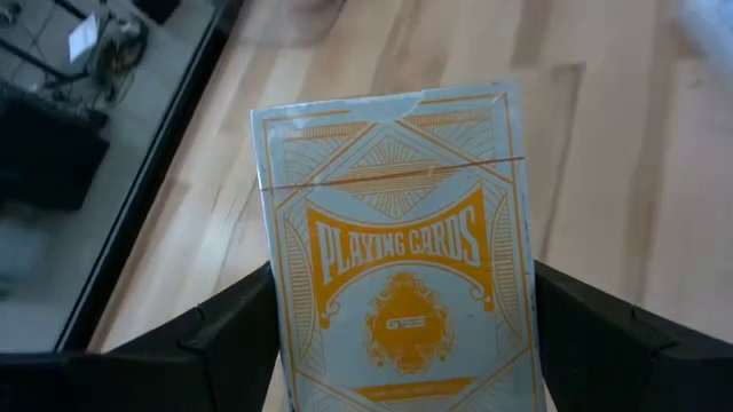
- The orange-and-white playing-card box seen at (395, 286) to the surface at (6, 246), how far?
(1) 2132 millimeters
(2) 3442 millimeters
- (2)
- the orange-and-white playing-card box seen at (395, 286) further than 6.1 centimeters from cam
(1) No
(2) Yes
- (2)
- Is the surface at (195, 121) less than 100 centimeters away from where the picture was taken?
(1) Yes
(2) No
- (1)
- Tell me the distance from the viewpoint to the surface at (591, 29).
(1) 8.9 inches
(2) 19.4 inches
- (1)
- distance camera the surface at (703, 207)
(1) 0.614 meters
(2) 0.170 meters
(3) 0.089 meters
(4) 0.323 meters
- (2)
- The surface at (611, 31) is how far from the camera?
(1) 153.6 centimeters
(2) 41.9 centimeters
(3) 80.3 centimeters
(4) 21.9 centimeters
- (4)
